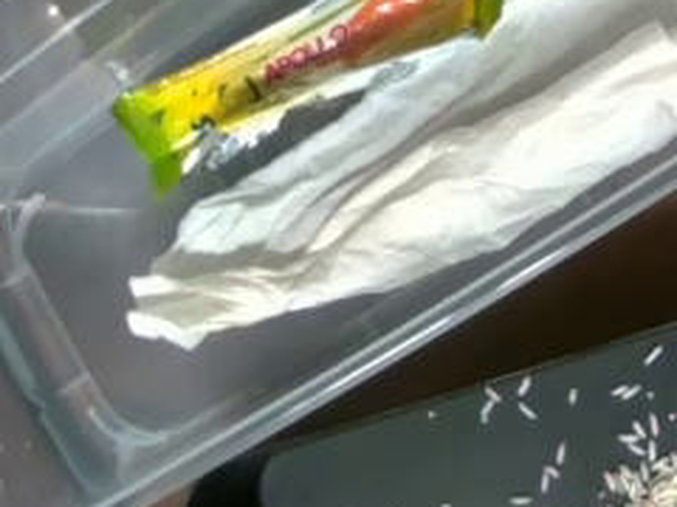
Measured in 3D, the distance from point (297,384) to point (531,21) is 5.8in.
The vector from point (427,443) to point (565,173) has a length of 4.2in.
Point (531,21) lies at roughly 10.8in from the camera.
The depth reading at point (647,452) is 11.4in.
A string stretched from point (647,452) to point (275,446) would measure 5.0in.
